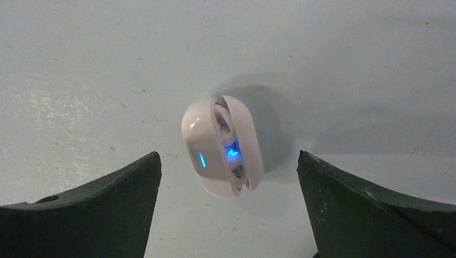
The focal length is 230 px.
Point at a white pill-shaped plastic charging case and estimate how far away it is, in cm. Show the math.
Pixel: (219, 133)
Edges: (207, 98), (240, 193)
Size in the image = sqrt((240 - 207)**2 + (193 - 98)**2) = 101 px
Actual size ~ 6.4 cm
Depth = focal length * actual size / size in the image = 230 * 6.4 / 101 = 14.6 cm
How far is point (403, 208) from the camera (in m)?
0.06
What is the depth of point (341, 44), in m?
0.13
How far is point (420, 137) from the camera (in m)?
0.14
